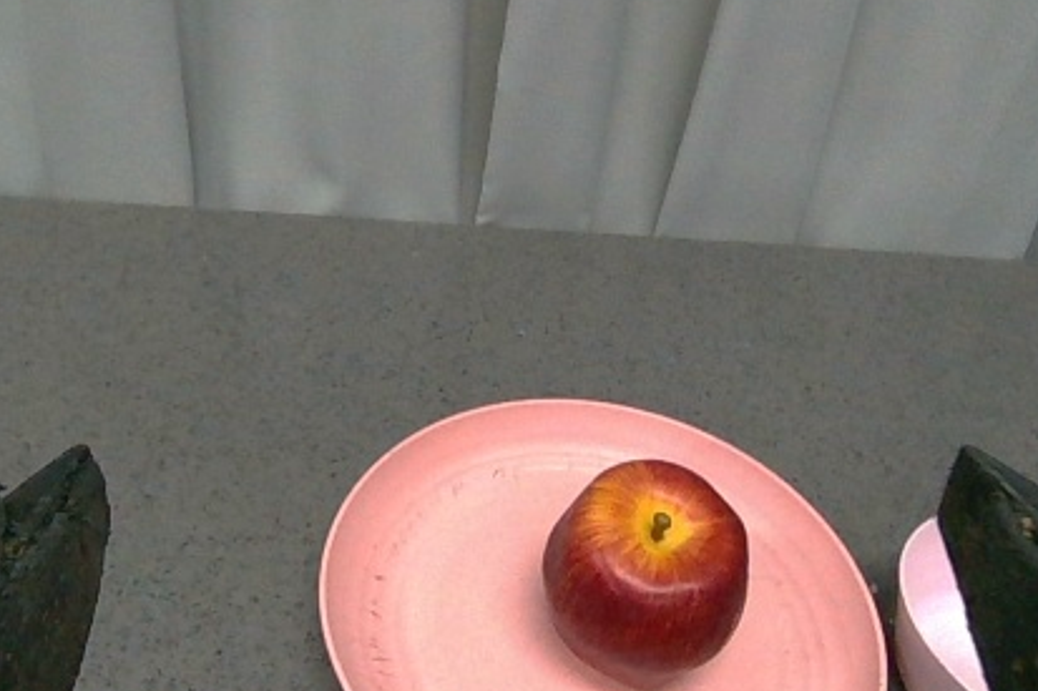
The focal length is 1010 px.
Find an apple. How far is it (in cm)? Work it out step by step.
Position in the image: (642, 569)
Edges: (571, 649), (722, 498)
Size in pixels = √((722 − 571)² + (649 − 498)²) = 214 px
Real size ≈ 8.2 cm
Depth = focal length × real size / size in pixels = 1010 × 8.2 / 214 = 38.7 cm
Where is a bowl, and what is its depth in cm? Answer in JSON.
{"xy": [938, 664], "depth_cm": 36.9}
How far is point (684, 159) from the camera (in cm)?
66.9
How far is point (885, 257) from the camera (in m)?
0.70
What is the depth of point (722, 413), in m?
0.55
